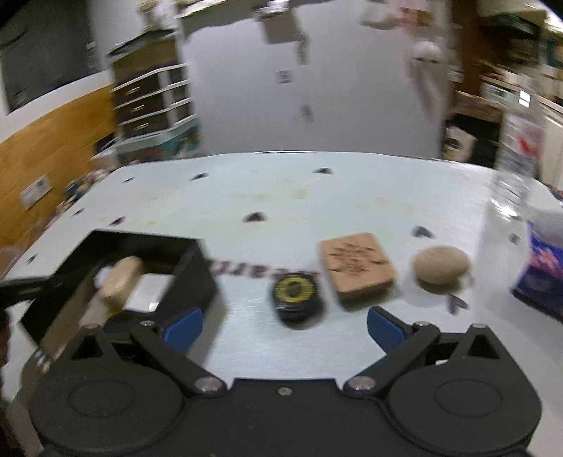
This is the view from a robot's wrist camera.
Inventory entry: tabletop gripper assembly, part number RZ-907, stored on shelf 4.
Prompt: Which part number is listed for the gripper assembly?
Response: The listed part number is RZ-907.

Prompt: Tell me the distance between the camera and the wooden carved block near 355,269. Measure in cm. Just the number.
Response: 25.2

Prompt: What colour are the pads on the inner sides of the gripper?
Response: The pads are blue.

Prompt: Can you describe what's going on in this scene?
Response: A dark gripper with blue pads reaches in over a white table dotted with small dark marks. On the table are a black open-topped box holding a few items, a small round black object, a tan square block and a rounded beige object. A clear bottle stands to the right, and the blurry background shows a stack of drawers and some shelves.

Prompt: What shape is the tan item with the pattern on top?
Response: It is roughly square with rounded corners.

